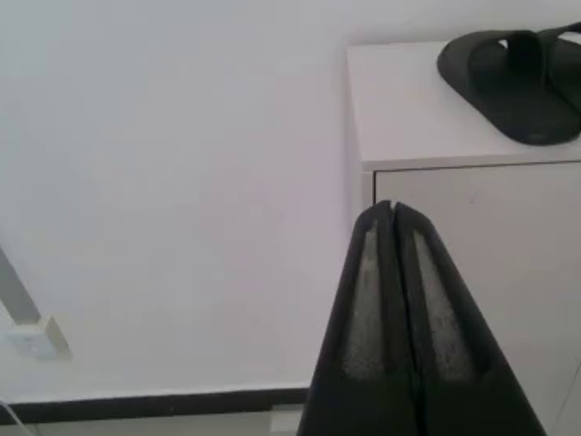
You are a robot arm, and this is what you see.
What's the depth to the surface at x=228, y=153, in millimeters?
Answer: around 630 millimeters
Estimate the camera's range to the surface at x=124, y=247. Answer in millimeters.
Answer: around 717 millimeters
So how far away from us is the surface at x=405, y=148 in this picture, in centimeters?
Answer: around 35.5 centimeters
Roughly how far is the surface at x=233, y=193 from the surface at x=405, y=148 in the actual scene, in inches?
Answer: around 13.4 inches
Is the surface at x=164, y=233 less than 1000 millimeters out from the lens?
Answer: yes
